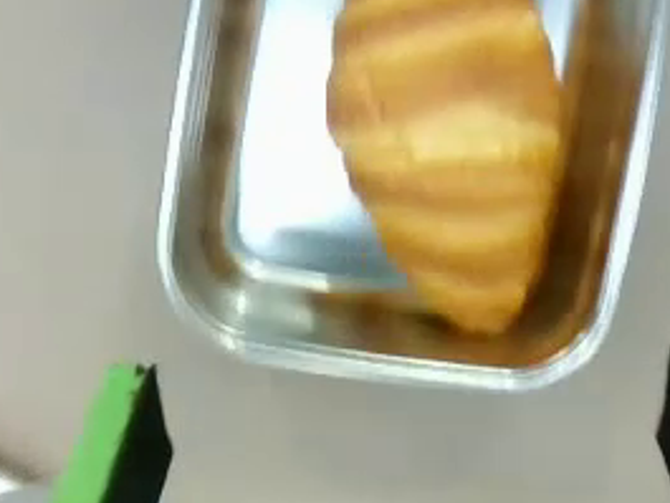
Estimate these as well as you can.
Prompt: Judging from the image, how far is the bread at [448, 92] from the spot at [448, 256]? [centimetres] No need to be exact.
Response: 5cm

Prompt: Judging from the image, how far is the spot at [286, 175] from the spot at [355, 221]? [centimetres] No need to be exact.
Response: 3cm

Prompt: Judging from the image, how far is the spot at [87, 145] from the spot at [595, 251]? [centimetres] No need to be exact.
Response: 16cm

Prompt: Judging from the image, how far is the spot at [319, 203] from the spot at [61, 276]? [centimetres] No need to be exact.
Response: 9cm

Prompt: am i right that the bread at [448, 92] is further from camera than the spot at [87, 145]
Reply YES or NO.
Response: NO

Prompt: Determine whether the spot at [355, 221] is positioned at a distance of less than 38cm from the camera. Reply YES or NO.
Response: YES

